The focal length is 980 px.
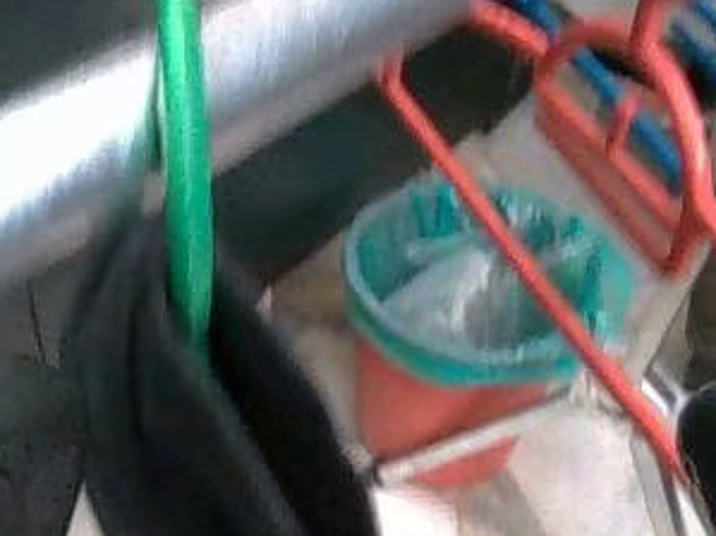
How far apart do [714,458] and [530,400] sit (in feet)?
2.69

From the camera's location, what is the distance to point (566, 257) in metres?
0.93

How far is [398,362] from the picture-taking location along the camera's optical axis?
0.95 meters

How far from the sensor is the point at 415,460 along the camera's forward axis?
3.263 ft

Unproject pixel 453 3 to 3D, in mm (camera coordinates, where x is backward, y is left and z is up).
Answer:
(-177, -17, 47)

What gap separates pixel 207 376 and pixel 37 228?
0.096ft

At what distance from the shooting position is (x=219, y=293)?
118 mm

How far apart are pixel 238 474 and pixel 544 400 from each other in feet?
2.58

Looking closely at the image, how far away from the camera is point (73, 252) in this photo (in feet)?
0.40

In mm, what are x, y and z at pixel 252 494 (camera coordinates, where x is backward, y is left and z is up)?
(-114, 13, -27)

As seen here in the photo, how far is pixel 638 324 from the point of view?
774mm

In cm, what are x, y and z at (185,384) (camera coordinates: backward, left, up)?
(-11.3, 2.1, -1.4)

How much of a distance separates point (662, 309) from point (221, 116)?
26.23 inches

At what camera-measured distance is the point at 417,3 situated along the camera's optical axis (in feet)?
0.56

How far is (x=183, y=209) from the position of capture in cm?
11.8

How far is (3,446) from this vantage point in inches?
2.96
